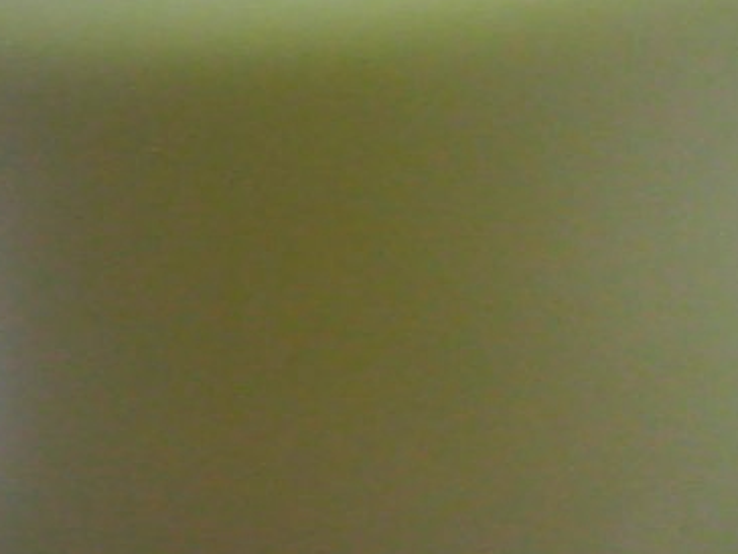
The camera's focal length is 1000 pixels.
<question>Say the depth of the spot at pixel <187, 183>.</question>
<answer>11.1 centimeters.</answer>
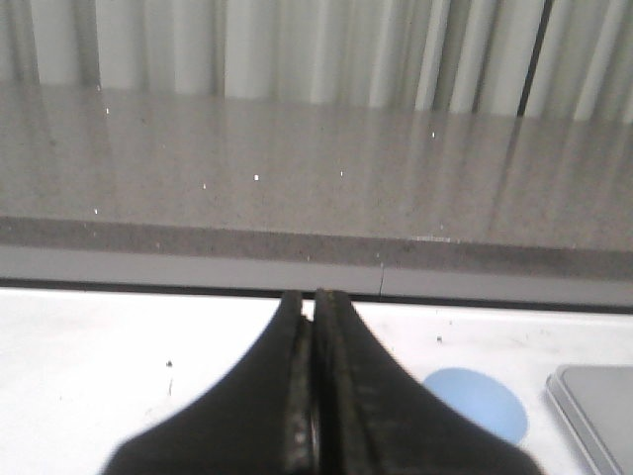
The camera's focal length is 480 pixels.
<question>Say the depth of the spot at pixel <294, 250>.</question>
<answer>54.9 centimeters.</answer>
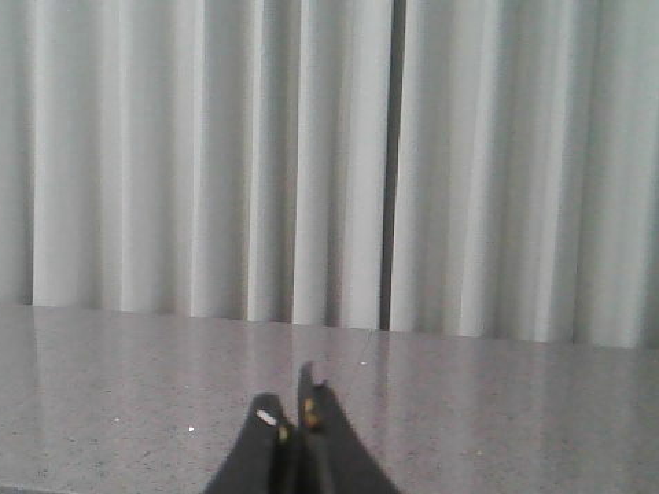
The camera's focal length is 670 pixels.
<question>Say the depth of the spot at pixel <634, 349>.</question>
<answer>110.2 centimeters.</answer>
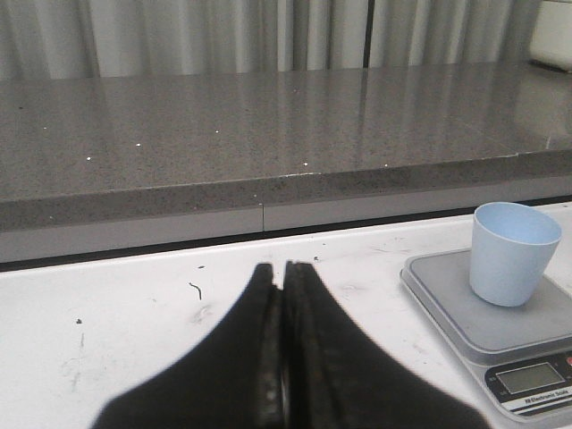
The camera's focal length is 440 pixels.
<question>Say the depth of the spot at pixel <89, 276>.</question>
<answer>53.6 centimeters.</answer>
